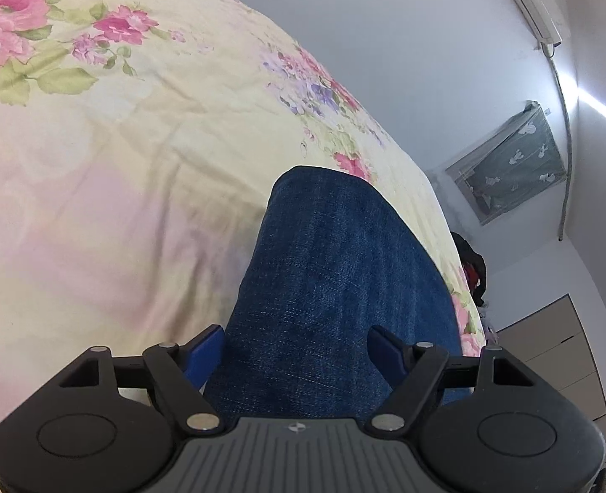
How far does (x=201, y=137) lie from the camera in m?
0.282

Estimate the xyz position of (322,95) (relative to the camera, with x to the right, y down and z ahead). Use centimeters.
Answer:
(4.8, -35.4, 67.3)

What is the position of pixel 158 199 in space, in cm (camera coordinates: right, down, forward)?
(-10.6, -3.6, 21.2)

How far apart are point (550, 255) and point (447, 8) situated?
2579mm

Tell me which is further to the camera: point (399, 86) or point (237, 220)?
point (399, 86)

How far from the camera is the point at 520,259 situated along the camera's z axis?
282.7 centimetres

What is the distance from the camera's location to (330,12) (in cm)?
148.0

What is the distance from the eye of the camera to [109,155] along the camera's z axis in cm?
19.5

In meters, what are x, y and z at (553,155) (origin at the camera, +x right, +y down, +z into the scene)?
(2.185, -0.810, 1.997)

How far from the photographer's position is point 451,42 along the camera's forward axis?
5.125ft

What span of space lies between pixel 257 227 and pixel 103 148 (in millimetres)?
150

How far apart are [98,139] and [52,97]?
62 mm

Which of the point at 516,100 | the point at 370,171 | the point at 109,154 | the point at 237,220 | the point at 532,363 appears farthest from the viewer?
the point at 532,363

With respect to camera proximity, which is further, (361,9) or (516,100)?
(516,100)

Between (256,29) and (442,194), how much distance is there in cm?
224.0

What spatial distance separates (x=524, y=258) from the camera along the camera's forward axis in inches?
109.65

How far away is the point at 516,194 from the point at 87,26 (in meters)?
3.057

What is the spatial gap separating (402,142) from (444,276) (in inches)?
70.49

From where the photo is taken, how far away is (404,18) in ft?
4.872

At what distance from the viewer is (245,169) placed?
0.309 m

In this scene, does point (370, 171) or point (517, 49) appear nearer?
point (370, 171)

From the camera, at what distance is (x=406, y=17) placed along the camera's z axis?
147.9 centimetres

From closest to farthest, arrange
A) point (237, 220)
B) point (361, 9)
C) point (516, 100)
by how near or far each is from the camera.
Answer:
point (237, 220)
point (361, 9)
point (516, 100)
